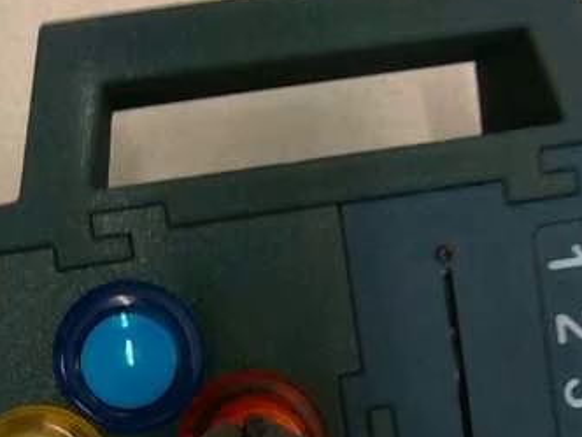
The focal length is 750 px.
Query: Give me the width of the blue button seen at (x=132, y=357), please. I need it in mm.
Result: 20 millimeters
Query: In this picture, how far from the camera is the handle seen at (x=498, y=14)?
[1] 164 millimeters
[2] 85 millimeters
Result: 1
